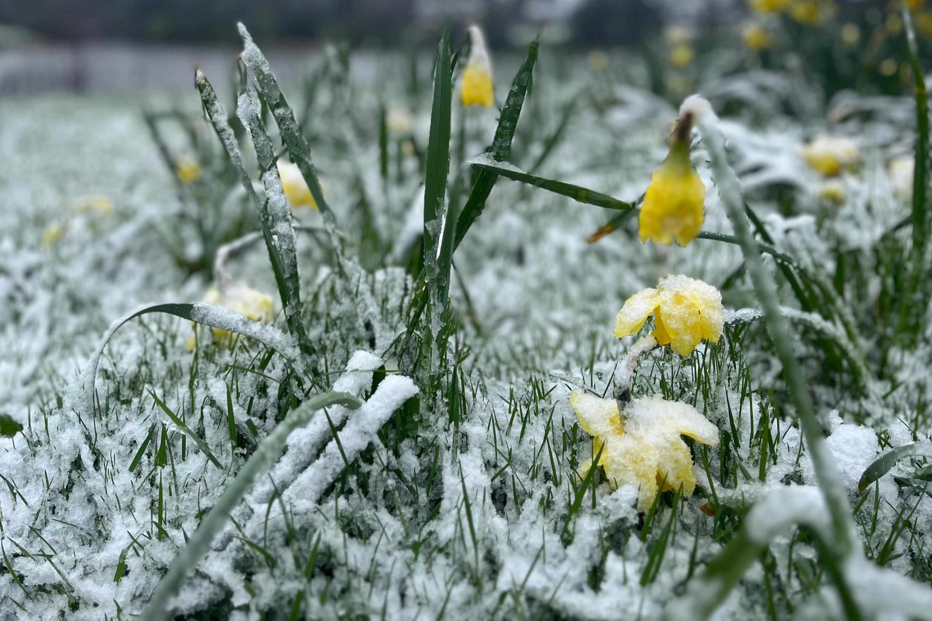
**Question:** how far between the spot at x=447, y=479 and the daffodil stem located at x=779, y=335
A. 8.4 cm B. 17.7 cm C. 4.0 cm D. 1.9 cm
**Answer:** B. 17.7 cm

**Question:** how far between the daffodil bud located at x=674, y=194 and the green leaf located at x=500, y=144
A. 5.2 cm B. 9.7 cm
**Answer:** B. 9.7 cm

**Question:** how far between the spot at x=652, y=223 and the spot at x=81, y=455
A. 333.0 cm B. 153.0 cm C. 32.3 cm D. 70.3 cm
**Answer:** C. 32.3 cm

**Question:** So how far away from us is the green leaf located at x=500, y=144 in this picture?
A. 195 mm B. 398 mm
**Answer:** B. 398 mm

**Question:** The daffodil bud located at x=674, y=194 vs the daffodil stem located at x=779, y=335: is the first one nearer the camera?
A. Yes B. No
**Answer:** B. No

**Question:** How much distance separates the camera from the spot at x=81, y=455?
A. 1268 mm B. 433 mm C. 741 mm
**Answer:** B. 433 mm

